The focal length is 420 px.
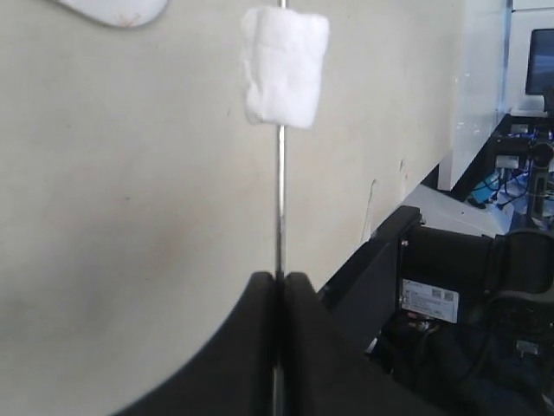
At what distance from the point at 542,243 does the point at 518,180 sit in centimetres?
111.0

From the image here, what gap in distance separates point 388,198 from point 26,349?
1.378 ft

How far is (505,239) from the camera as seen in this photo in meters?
0.467

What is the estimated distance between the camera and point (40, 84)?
0.147 meters

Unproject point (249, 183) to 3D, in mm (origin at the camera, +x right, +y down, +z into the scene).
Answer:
(-16, -3, 258)

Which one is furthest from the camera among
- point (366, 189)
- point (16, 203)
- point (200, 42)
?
point (366, 189)

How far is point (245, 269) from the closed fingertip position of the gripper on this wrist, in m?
0.147

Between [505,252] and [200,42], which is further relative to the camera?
[505,252]

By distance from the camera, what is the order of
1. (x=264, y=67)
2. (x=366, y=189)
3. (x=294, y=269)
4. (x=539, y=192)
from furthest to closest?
(x=539, y=192)
(x=366, y=189)
(x=294, y=269)
(x=264, y=67)

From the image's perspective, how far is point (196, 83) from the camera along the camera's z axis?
212 mm

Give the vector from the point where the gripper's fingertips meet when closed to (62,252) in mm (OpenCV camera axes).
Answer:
(-81, -8, 41)

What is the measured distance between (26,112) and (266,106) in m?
0.094

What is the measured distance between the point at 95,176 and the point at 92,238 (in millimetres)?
25

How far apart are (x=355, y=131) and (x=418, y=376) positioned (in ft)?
1.069

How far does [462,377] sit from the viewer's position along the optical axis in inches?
19.53

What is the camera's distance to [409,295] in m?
0.496

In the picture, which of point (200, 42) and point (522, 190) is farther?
point (522, 190)

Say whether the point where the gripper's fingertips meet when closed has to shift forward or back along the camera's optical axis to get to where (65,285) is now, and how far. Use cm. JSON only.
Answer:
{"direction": "forward", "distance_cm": 4.3}

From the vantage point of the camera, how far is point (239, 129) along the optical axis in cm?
24.5

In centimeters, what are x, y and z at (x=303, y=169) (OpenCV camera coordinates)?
(2.1, -1.4, 31.7)

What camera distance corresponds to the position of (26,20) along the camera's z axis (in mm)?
141

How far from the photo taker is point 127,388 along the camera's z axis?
19.4 centimetres

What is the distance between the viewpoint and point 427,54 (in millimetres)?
587

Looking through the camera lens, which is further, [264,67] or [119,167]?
[119,167]

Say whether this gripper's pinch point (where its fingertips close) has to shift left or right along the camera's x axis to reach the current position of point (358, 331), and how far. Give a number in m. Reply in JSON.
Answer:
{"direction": "right", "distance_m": 0.080}

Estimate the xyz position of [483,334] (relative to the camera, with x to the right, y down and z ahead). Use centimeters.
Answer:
(22.5, 15.9, 46.7)

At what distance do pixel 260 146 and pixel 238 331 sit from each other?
0.190 meters
